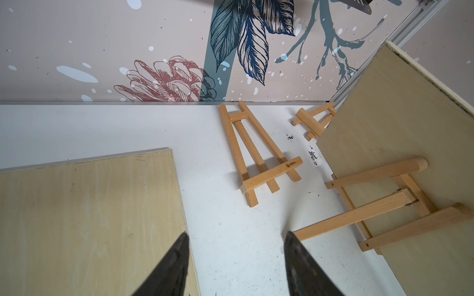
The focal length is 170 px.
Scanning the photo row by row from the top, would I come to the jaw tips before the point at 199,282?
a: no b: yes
b: yes
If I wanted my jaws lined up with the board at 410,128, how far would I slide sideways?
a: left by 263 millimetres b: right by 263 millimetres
b: right by 263 millimetres
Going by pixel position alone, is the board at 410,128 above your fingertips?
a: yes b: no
a: yes
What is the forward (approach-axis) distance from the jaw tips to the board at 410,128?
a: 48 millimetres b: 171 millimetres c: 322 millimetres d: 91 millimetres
b: 171 millimetres
